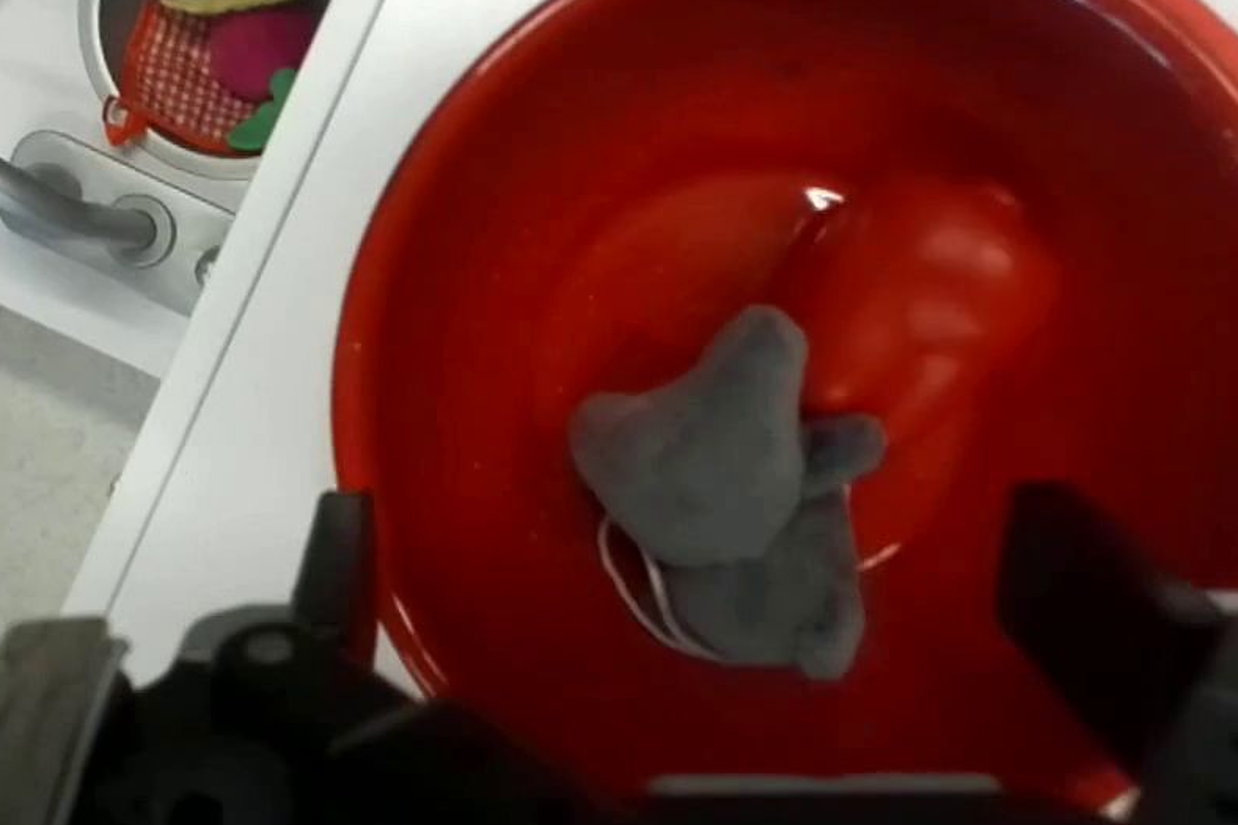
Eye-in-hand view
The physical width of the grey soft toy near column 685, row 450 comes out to 4.1 cm.
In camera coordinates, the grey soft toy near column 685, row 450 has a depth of 21.0 cm.
